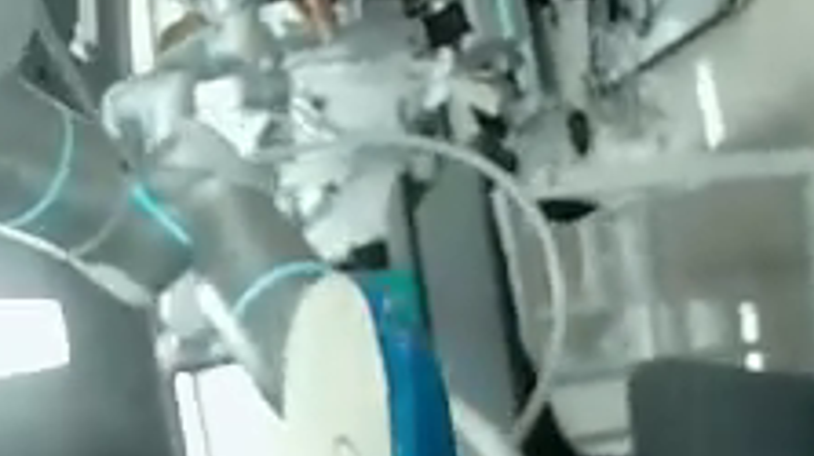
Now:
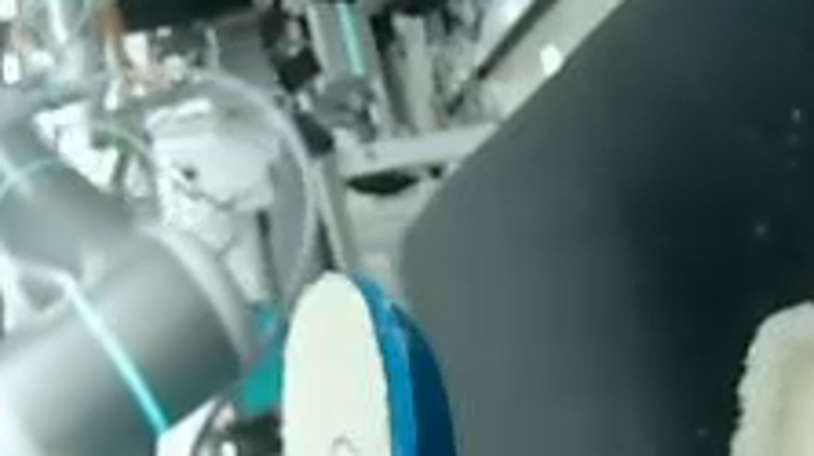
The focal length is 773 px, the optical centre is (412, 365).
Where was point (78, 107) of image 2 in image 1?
[233, 77]
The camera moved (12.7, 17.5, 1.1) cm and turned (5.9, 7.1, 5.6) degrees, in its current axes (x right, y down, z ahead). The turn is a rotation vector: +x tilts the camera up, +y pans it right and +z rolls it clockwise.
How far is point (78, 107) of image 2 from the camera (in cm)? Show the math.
Same point in image 1: (233, 77)
Lens distortion: too large to triangulate
Depth by eye: about 167.2 cm
